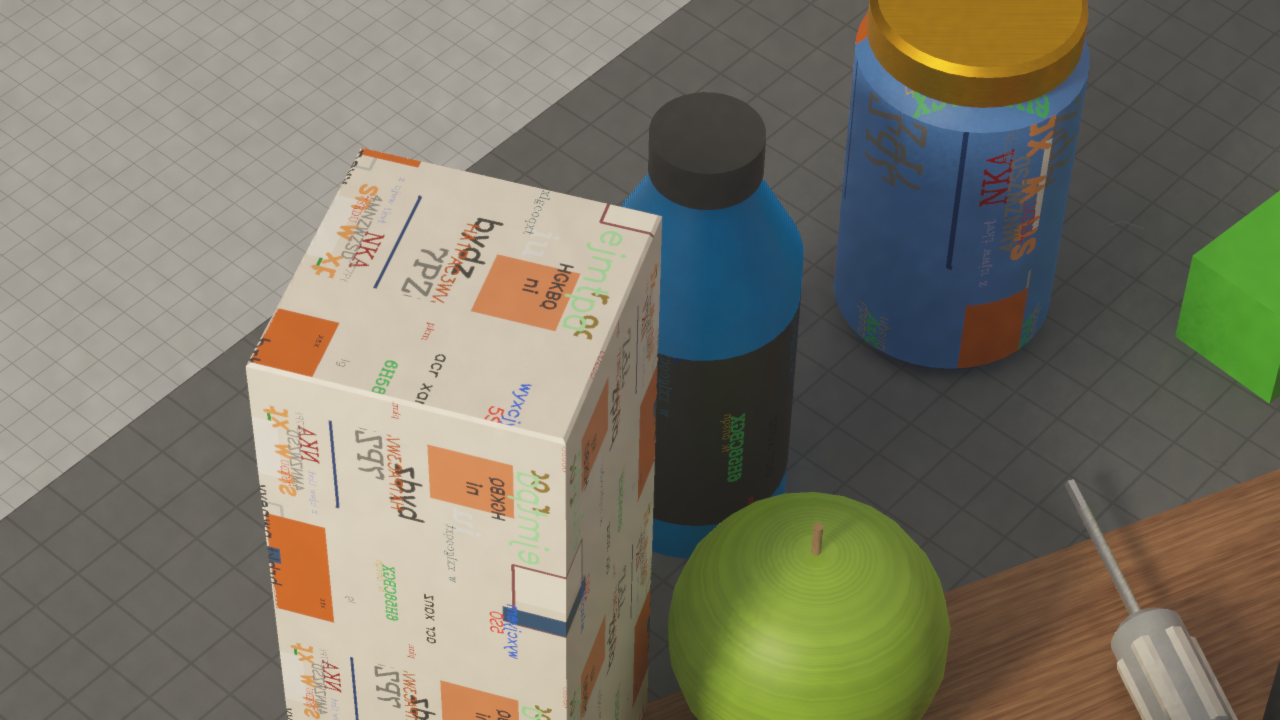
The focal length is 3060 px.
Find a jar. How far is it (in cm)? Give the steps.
Location: (958, 173)
Opposite edges: (844, 168), (1068, 189)
Size in the image = sqrt((1068 - 844)^2 + (189 - 168)^2) = 225 px
Physical size: about 6.4 cm
Distance = focal length * physical size / size in the image = 3060 * 6.4 / 225 = 87.0 cm
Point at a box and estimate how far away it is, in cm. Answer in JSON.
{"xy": [462, 451], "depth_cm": 65.8}
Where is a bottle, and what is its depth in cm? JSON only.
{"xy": [718, 317], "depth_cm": 79.5}
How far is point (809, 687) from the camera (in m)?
0.77
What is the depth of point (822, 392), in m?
0.91
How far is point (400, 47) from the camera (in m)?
2.00
